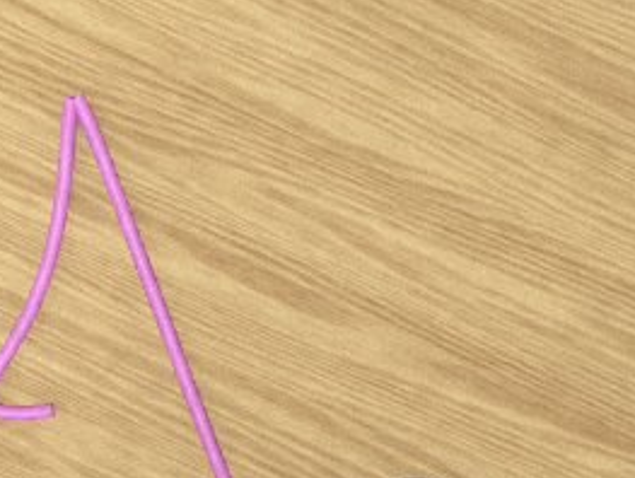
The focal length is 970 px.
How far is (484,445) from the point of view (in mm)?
361

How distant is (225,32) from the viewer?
33.9 centimetres

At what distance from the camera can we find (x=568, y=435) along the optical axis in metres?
0.37

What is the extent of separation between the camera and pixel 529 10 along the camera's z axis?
356mm

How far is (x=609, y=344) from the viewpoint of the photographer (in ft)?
1.20

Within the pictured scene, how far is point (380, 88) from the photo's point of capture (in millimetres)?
349
